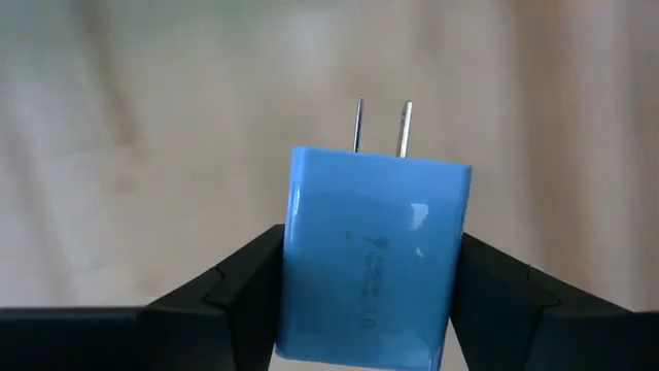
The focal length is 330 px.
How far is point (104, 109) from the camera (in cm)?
13.8
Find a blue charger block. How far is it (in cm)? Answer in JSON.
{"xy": [378, 205], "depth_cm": 7.7}
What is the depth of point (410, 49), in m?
0.153
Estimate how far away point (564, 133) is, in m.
0.168
